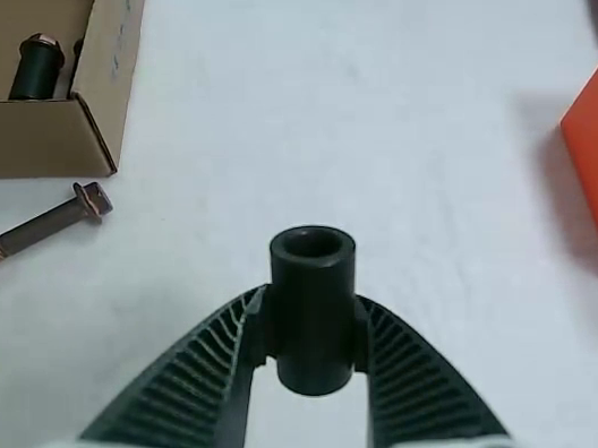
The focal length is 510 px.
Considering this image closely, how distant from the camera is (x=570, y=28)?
318mm

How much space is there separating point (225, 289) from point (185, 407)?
13.5cm

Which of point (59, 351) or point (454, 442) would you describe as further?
point (59, 351)

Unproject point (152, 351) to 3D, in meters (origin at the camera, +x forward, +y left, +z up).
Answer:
(0.210, 0.059, -0.051)

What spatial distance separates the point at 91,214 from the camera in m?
0.230

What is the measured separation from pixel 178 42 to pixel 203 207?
0.377 ft

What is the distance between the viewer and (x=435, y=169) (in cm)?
26.0

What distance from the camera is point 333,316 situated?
0.123 m

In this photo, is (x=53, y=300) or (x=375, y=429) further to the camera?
(x=53, y=300)

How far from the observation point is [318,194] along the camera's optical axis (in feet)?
0.824

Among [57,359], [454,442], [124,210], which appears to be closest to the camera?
[454,442]

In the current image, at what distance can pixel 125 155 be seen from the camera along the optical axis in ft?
0.857

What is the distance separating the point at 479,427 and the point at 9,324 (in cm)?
19.8

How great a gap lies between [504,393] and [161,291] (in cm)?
14.9

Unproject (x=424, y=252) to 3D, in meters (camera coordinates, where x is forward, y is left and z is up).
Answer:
(0.235, -0.058, -0.013)

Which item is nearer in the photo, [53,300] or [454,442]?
[454,442]

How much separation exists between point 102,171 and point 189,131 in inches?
1.90

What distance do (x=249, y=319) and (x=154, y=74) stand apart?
0.690ft

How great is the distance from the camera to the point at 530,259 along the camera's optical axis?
234 millimetres

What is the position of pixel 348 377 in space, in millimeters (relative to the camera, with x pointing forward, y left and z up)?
(134, -13, -41)

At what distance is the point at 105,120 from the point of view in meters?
0.239

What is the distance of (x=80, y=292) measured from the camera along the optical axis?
22.3cm

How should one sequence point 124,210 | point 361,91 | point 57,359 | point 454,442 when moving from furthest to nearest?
point 361,91
point 124,210
point 57,359
point 454,442
